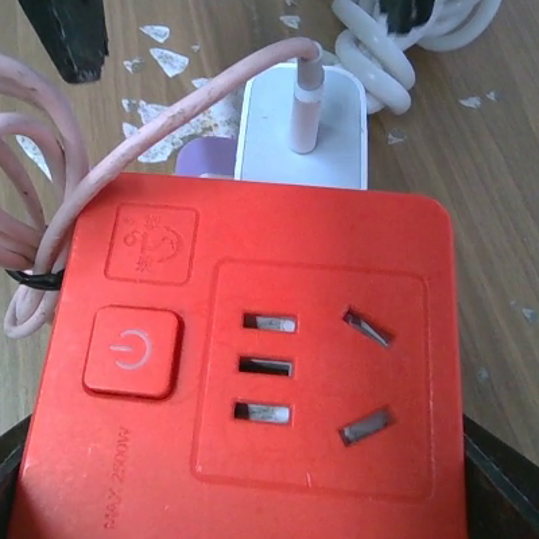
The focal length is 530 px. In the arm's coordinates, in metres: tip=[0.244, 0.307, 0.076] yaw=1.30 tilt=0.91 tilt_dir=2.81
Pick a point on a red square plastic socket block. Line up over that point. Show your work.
Red square plastic socket block: pixel (248, 414)
Spot straight below the gripper: (239, 436)
Offset right in the image ≈ -0.001 m
Offset up in the image ≈ 0.000 m
Image right, in the arm's axes = (cos(yaw), sin(yaw)) = (cos(1.30), sin(1.30)) = (0.267, 0.964)
Image up, in the arm's axes = (-sin(yaw), cos(yaw)) = (-0.964, 0.267)
Move = offset right * image right + offset up * image up = -0.001 * (0.267, 0.964) + 0.000 * (-0.964, 0.267) = (0.000, -0.001) m
Goal = tip + move = (0.244, 0.307) + (0.000, -0.001) = (0.244, 0.306) m
Length of the move = sqrt(0.000^2 + (-0.001)^2) = 0.001 m
Lined up already (within 0.02 m)? 0.001 < 0.02, so yes
